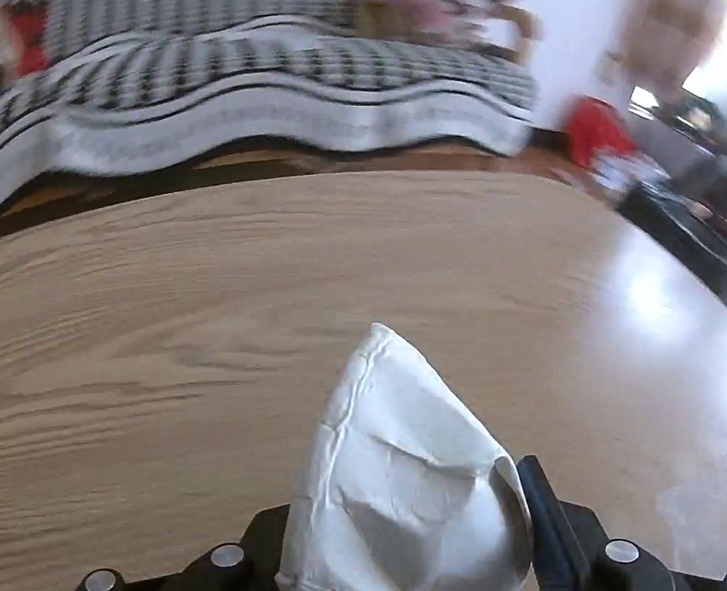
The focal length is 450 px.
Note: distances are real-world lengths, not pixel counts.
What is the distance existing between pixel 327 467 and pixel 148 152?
828mm

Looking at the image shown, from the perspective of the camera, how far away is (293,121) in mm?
816

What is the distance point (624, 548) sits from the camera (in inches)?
2.43

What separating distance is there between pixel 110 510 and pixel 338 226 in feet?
0.87

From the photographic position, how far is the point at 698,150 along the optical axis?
5.796 feet

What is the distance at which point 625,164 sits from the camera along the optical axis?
6.067 ft

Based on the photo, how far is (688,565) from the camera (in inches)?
6.23

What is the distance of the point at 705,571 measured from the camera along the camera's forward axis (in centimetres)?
15.4

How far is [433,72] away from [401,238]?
683 mm

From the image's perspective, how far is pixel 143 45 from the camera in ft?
3.17

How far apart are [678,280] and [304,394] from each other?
395mm

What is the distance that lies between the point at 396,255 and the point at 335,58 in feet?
2.16

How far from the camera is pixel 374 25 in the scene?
1134 mm

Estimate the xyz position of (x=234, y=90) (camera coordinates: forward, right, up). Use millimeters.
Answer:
(746, -246, 385)

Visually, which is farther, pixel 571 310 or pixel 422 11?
pixel 422 11

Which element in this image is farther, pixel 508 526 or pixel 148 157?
pixel 148 157

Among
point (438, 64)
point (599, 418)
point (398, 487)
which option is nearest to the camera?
point (398, 487)

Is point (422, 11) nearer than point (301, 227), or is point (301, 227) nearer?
point (301, 227)

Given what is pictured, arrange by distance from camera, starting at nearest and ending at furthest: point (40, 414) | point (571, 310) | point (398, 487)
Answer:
1. point (398, 487)
2. point (40, 414)
3. point (571, 310)

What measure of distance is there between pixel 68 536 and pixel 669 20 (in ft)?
8.25

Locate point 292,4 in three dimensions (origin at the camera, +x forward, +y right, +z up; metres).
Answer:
(1.089, -0.231, 0.851)

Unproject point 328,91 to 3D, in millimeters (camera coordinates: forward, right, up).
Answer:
(806, -76, 398)

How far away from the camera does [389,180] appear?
1.445ft
